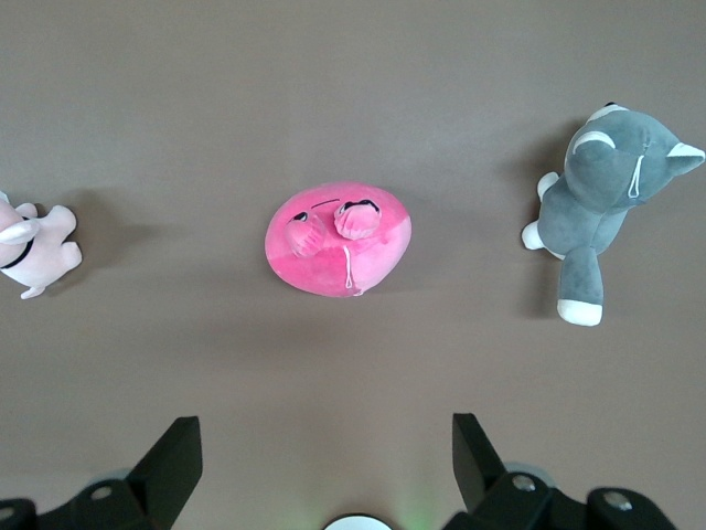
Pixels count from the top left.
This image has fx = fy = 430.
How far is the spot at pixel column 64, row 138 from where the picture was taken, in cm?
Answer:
It's about 62.4 cm away.
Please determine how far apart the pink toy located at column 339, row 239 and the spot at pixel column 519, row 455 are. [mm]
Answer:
Straight line: 486 mm.
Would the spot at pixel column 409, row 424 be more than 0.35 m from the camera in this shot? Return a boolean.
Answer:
True
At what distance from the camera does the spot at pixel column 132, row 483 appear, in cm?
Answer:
The depth is 11.5 cm.
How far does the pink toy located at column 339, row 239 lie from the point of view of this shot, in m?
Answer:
I'd estimate 0.483 m.
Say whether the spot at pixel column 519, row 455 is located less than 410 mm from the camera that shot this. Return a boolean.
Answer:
False
